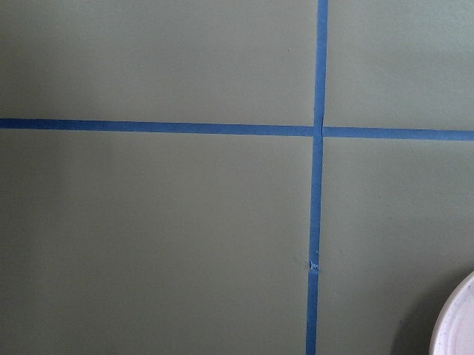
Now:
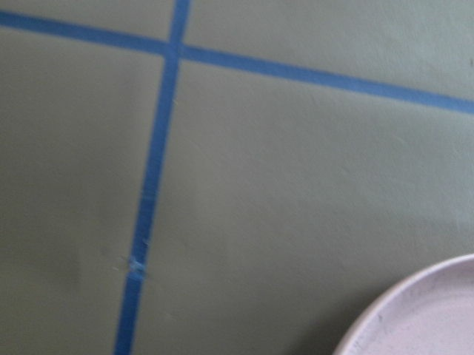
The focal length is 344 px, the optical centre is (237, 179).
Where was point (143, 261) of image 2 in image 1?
[316, 263]
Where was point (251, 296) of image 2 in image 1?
[384, 279]
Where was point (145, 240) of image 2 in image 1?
[316, 251]
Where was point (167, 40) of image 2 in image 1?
[313, 125]
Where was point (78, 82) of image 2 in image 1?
[265, 161]
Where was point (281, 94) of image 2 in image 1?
[390, 149]
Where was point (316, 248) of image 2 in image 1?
[423, 246]
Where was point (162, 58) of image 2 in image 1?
[312, 138]
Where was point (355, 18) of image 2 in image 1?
[436, 87]
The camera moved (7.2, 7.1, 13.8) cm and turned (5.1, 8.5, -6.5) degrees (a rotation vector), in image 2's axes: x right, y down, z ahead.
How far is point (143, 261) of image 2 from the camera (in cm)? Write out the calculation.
Same point in image 1: (316, 263)
Lens distortion: small
With the camera's turn undone = (316, 263) rotated by (-5.1, -8.5, 6.5) degrees = (253, 300)
Disparity in x = 253 - 143 = 110 px
Pixels from centre = 253 - 237 = 16 px
Depth = (focal length * move right - pixels from centre * move ahead) / disparity = (344 * 7.2 - 16 * 13.8) / 110 = (2476.8 - 220.8) / 110 = 2256 / 110 = 20.5 cm
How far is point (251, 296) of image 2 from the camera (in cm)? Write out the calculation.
Same point in image 1: (384, 279)
Lens distortion: small
With the camera's turn undone = (384, 279) rotated by (-5.1, -8.5, 6.5) degrees = (317, 320)
Disparity in x = 317 - 251 = 66 px
Pixels from centre = 317 - 237 = 80 px
Depth = (focal length * move right - pixels from centre * move ahead) / disparity = (344 * 7.2 - 80 * 13.8) / 66 = (2476.8 - 1104) / 66 = 1372.8 / 66 = 20.8 cm
